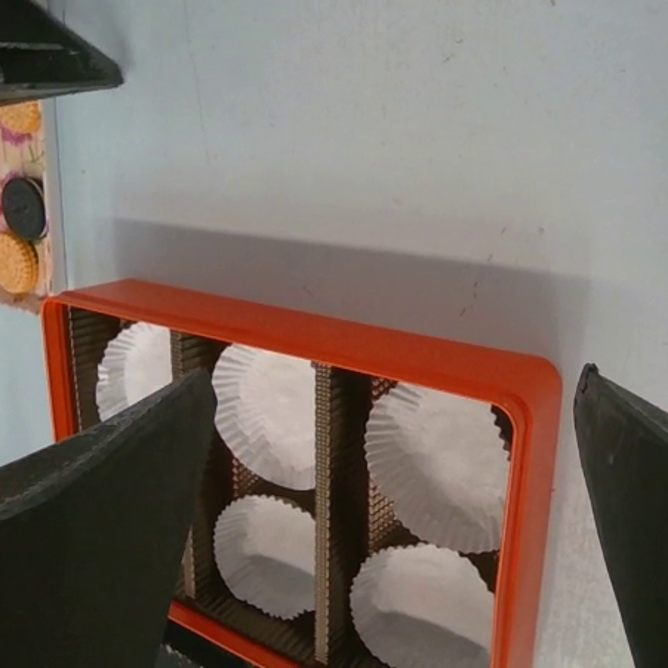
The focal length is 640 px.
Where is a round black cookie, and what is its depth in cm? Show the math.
Position in the image: (21, 194)
Edge pixels: (23, 178), (23, 237)
Span in the image = 237 - 178 = 59 px
Real span ≈ 4.4 cm
Distance from the camera = focal length * real span / span in the image = 640 * 4.4 / 59 = 47.7 cm
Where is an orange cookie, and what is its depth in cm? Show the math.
Position in the image: (12, 254)
Edge pixels: (13, 234), (13, 292)
Span in the image = 292 - 234 = 58 px
Real span ≈ 4.6 cm
Distance from the camera = focal length * real span / span in the image = 640 * 4.6 / 58 = 50.8 cm
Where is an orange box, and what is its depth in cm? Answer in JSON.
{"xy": [501, 378], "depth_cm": 27.9}
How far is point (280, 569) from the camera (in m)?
0.396
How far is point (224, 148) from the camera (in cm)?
37.8
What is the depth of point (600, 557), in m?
0.316
